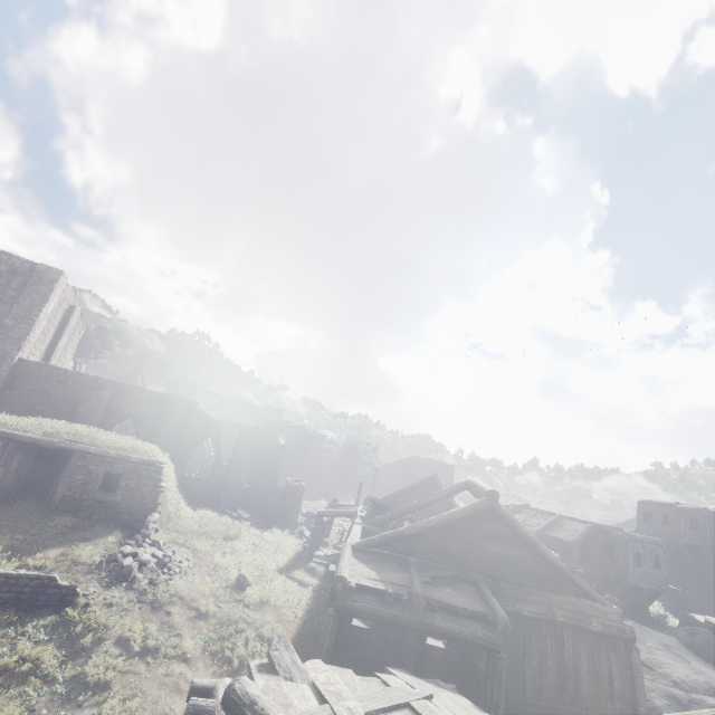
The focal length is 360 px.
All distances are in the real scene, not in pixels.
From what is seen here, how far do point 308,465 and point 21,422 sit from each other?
125 feet

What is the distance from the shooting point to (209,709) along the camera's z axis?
18.0 feet

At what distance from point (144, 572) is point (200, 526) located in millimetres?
6586

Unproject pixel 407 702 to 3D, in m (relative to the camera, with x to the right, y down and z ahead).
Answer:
(0.86, 5.94, 6.16)

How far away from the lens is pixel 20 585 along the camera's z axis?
1024 centimetres

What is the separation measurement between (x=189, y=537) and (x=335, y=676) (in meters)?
13.2

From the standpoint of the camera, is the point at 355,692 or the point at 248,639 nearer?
the point at 355,692

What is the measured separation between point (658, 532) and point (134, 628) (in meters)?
39.5

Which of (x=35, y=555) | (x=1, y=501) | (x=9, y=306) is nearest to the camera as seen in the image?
(x=35, y=555)

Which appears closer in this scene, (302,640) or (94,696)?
(94,696)

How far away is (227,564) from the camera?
51.3ft

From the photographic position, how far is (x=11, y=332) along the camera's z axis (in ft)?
70.7

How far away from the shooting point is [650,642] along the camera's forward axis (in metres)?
18.5

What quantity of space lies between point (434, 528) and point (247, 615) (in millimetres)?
7364

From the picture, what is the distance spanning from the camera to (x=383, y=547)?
40.5ft

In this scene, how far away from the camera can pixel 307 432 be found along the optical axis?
51.2 meters

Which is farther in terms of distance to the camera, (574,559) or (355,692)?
(574,559)

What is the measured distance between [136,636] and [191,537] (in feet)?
23.5

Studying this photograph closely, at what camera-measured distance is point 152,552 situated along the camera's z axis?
543 inches

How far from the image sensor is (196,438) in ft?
83.6

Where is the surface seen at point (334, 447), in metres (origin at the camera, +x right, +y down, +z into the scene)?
(-4.42, 17.37, 69.06)

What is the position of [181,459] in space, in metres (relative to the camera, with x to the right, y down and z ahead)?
(-12.23, 7.10, 24.84)

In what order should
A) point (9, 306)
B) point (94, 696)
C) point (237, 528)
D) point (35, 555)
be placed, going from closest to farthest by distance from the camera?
1. point (94, 696)
2. point (35, 555)
3. point (237, 528)
4. point (9, 306)
